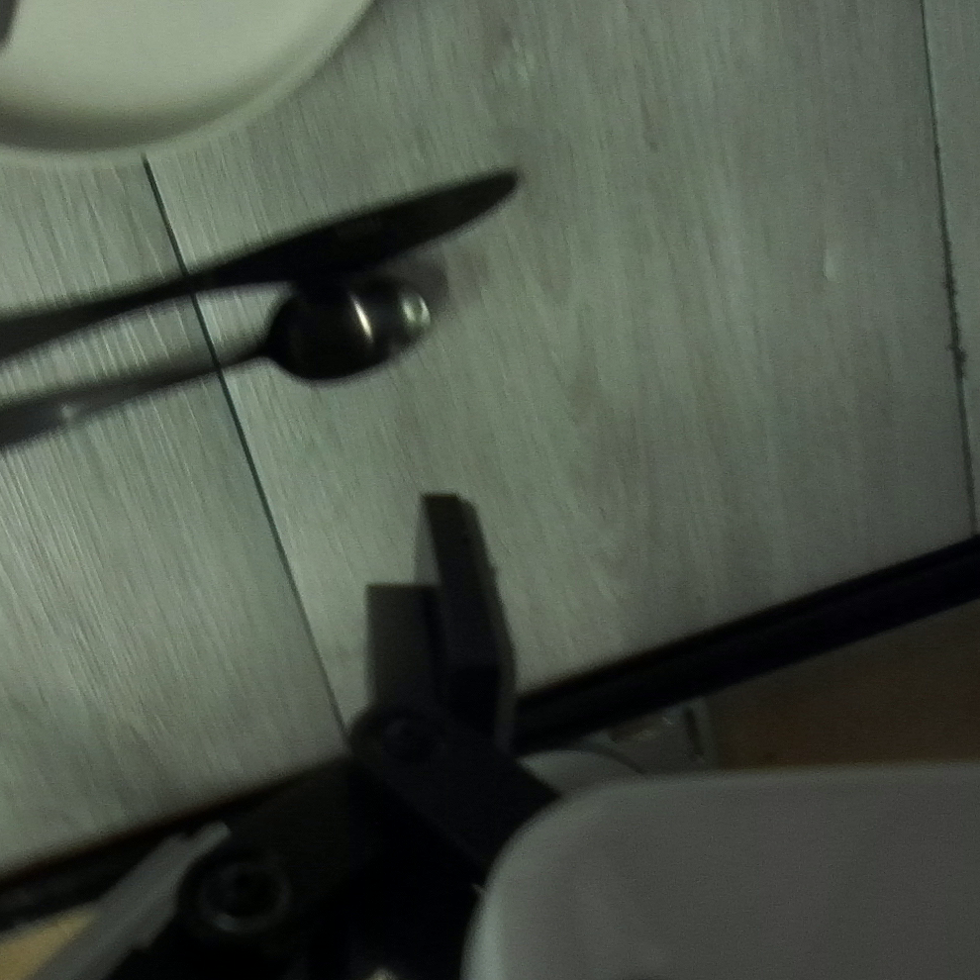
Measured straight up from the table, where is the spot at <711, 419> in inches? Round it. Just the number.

0

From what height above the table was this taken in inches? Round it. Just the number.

16

